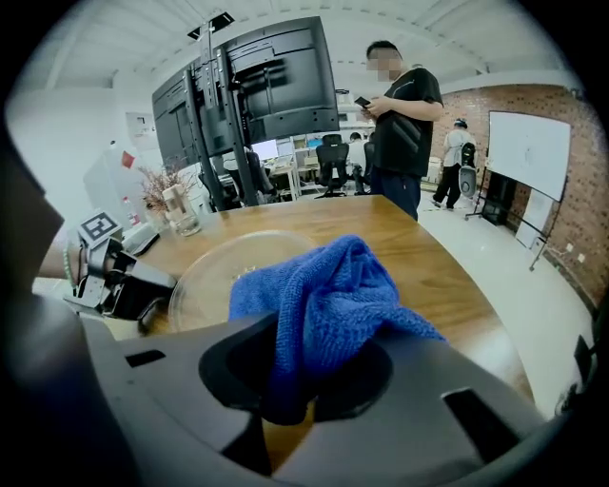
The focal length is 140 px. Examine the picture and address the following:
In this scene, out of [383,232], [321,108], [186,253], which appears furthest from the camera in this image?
[321,108]

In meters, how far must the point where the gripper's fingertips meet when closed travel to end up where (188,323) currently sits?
0.16

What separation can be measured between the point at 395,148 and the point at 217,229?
948 mm

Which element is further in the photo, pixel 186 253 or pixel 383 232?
pixel 186 253

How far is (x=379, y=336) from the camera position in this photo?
64mm

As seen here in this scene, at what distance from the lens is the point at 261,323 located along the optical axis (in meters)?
0.08

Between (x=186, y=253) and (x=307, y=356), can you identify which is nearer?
(x=307, y=356)

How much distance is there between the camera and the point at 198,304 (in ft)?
0.57

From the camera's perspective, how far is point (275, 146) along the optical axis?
236.0 centimetres

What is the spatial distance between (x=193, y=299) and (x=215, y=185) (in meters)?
0.67

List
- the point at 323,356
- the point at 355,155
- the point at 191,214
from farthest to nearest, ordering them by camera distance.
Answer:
the point at 355,155
the point at 191,214
the point at 323,356

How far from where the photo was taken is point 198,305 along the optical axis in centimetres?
17.3

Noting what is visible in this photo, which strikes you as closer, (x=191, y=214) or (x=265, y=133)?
(x=191, y=214)

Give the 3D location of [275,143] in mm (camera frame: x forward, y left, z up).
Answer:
(2323, 478, 1824)

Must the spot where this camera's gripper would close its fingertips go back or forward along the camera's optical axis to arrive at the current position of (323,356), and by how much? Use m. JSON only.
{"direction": "back", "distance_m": 0.038}

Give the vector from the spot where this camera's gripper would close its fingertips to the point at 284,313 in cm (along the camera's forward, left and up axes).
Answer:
(-2.4, 0.3, 1.0)

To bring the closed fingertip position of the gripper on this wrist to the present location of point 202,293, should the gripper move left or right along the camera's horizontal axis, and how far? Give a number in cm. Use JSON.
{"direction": "left", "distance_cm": 14.8}

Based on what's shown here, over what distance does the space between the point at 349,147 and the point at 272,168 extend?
1238mm

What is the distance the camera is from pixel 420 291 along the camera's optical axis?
143 mm

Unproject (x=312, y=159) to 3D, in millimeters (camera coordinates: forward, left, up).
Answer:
(2729, -227, 1715)

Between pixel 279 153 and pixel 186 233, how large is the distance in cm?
266.7

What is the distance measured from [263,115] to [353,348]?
82.7 centimetres

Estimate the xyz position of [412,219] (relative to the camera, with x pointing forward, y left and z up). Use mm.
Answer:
(287, -259, 54)

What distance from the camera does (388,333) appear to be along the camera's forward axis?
2.55 inches

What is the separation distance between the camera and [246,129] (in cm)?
57.4

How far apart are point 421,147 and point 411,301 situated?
920 millimetres

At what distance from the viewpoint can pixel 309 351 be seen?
0.238 ft
